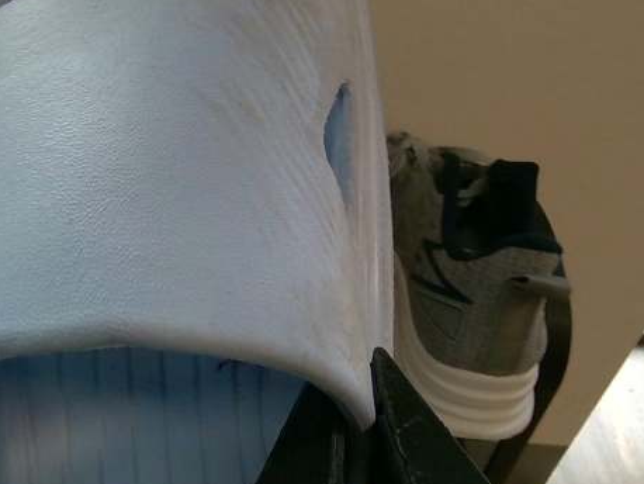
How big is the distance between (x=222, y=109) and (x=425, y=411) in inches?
2.03

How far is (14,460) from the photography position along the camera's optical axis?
0.370 feet

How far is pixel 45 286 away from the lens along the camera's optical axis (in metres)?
0.066

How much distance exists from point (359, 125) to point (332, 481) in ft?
0.201

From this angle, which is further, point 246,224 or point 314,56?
point 314,56

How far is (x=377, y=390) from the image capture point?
8.2cm

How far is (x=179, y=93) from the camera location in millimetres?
79

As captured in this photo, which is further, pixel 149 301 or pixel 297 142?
pixel 297 142

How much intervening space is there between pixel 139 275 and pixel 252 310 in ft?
0.046

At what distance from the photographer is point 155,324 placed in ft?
0.209

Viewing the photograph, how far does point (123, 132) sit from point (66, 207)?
0.013 m

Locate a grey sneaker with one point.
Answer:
(466,293)

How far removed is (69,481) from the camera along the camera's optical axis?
0.392 feet

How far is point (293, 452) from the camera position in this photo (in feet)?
0.230

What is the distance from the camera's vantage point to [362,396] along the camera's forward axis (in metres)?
0.078

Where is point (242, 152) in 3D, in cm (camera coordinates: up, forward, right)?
(1.2, 7.8, -1.1)

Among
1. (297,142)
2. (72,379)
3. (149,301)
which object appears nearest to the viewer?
(149,301)

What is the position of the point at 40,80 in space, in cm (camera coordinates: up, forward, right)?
(2.4, 8.2, -4.2)
